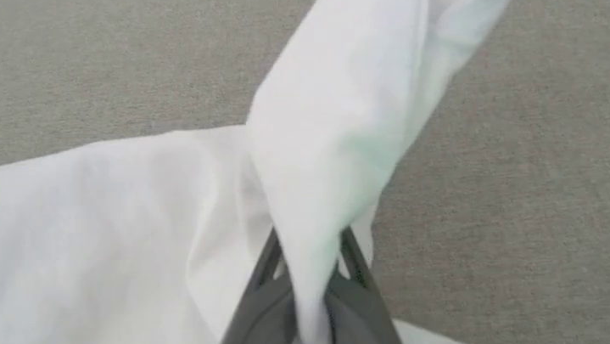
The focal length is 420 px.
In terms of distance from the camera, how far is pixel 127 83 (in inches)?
9.98

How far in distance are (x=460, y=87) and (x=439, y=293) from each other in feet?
0.347

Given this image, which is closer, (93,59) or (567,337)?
(567,337)

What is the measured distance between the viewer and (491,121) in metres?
0.201

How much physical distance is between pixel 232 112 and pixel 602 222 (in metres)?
0.181

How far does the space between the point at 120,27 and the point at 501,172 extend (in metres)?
0.257

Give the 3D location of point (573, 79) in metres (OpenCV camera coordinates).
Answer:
(0.136, -0.047, 0.208)

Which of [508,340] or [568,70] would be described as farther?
[568,70]

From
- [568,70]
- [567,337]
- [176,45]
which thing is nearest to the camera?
[567,337]

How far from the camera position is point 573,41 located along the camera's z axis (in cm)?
22.2

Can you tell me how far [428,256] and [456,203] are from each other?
0.027m

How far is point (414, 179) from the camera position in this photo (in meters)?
0.192

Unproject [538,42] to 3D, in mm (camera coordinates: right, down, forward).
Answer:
(127, -70, 224)

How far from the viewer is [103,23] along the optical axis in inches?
11.60

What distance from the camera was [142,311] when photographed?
16.7 centimetres

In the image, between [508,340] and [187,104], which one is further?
[187,104]

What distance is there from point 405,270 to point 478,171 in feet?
0.187

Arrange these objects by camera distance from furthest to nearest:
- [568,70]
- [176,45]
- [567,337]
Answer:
[176,45] → [568,70] → [567,337]

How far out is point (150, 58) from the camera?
0.263 metres

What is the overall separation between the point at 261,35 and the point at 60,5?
0.180 metres

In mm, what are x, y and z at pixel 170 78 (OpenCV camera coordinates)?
(-80, -55, 249)

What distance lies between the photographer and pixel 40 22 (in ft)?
1.023

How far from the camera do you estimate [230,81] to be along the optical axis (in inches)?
9.42
